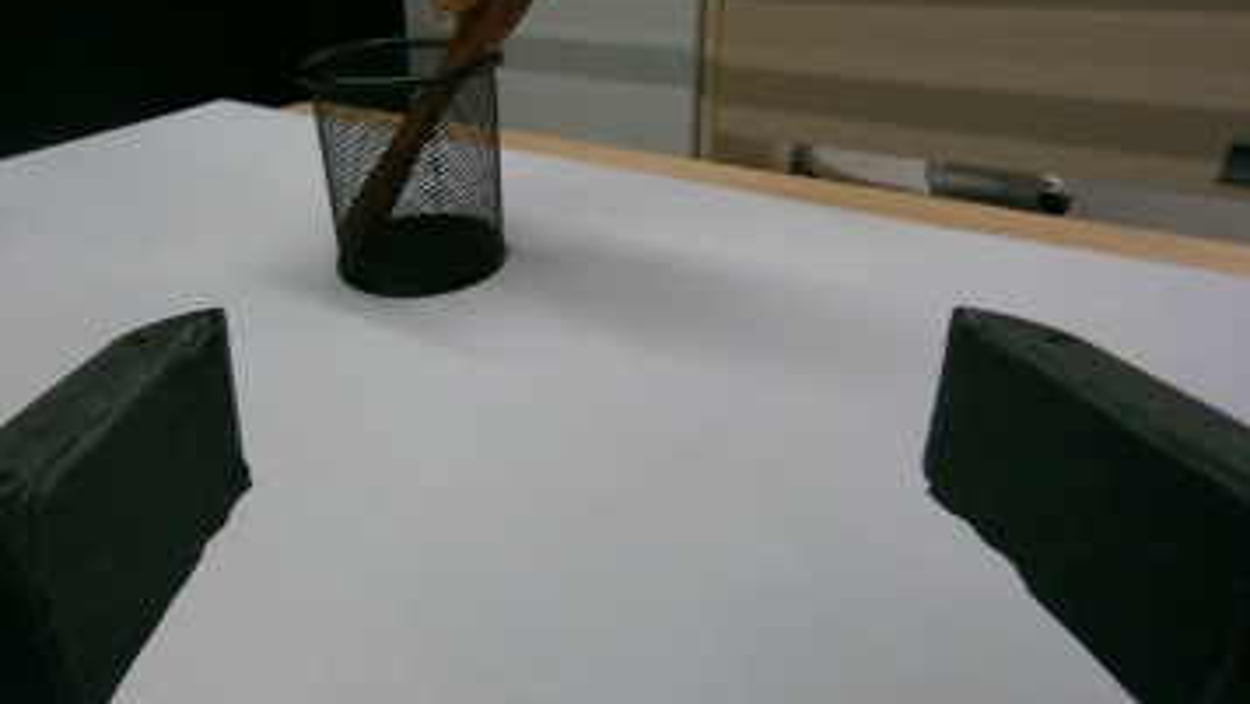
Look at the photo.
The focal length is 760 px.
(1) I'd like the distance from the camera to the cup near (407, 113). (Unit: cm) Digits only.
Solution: 30.3
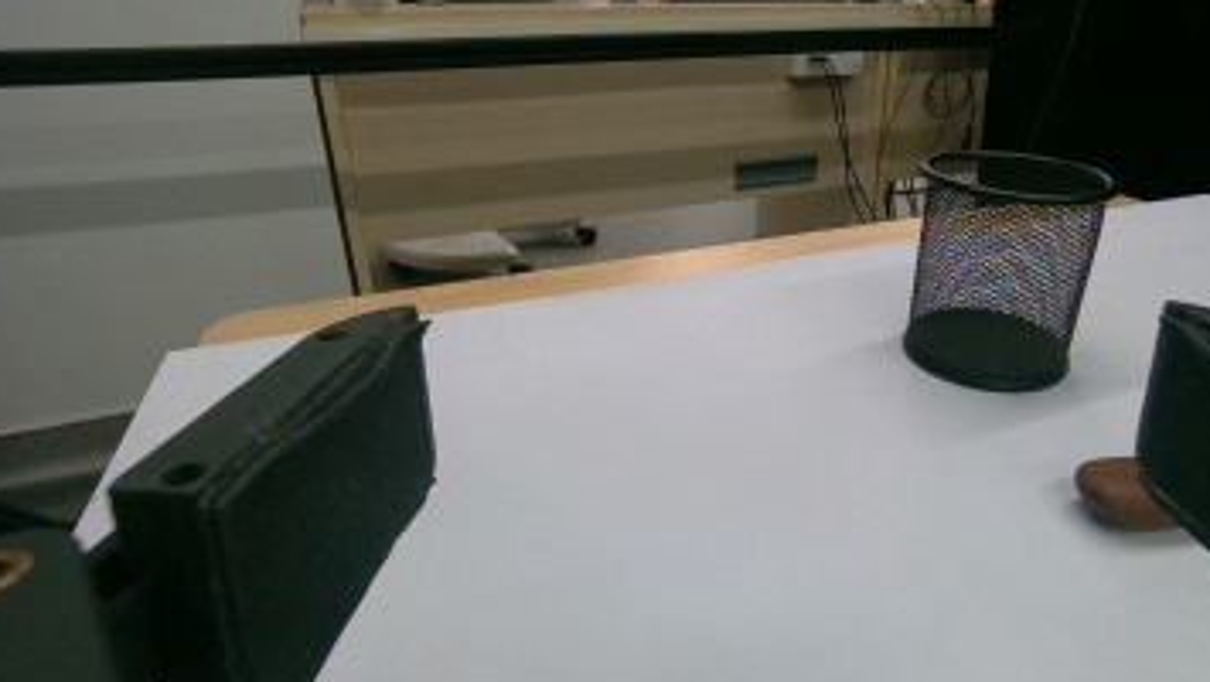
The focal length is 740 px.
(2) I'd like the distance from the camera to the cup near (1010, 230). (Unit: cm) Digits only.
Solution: 32.7
